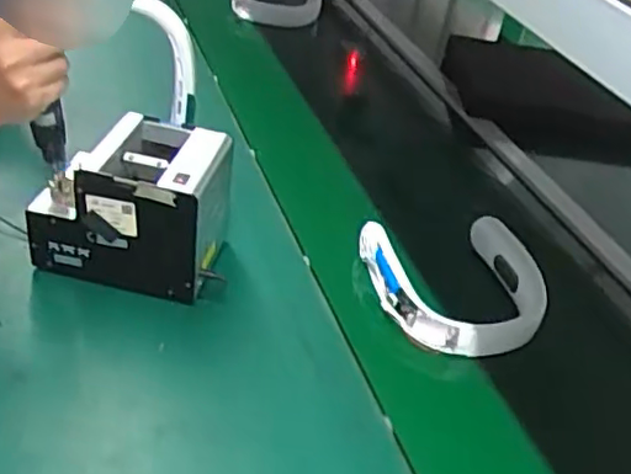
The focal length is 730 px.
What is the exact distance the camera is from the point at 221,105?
113.2 cm

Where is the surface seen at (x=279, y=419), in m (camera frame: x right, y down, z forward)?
(-0.034, 0.172, 0.687)

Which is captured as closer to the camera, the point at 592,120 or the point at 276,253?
the point at 276,253

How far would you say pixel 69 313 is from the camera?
73.4 cm

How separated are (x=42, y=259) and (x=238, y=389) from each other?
265 millimetres

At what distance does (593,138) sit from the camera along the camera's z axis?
1.316 meters

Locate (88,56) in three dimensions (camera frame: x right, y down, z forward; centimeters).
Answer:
(-28.9, -23.1, 92.9)

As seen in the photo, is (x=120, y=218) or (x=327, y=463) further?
(x=120, y=218)

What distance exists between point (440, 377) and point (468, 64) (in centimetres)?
80.7

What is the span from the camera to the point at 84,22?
0.942 meters

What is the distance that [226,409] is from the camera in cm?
68.5

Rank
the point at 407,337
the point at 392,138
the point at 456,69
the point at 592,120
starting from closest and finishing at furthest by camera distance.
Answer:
the point at 407,337 → the point at 592,120 → the point at 456,69 → the point at 392,138

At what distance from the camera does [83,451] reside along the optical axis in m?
0.623

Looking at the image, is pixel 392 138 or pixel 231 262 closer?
pixel 231 262

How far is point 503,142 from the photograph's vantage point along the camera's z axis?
1.302m

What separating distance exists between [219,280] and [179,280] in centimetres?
5.2

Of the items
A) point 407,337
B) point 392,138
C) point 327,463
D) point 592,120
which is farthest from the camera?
point 392,138

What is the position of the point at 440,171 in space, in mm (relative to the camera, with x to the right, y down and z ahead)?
(290, -152, 1687)

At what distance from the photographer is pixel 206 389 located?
27.47 inches

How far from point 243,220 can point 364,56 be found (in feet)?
5.580

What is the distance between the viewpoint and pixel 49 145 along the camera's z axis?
0.763m

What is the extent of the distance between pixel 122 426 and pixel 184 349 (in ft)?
0.355

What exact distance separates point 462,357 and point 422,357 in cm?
4.8
